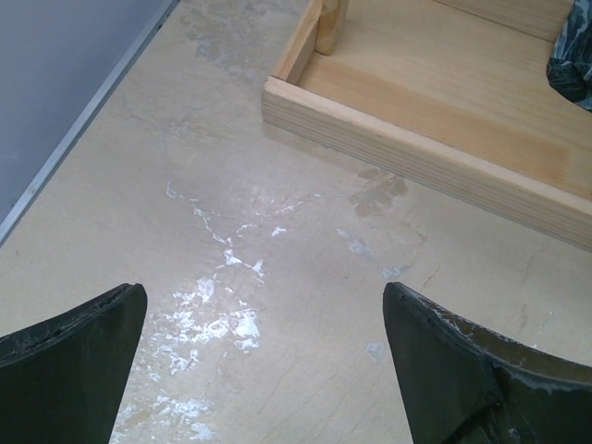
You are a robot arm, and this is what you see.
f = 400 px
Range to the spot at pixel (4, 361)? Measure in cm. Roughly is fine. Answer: About 7 cm
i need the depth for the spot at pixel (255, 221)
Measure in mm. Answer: About 366 mm
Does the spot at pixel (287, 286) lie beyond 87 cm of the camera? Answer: No
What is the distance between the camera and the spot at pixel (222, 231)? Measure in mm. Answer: About 360 mm
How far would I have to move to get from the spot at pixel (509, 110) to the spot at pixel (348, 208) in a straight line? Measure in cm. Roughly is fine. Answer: About 20 cm
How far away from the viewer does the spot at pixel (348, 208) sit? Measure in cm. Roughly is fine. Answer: About 38 cm
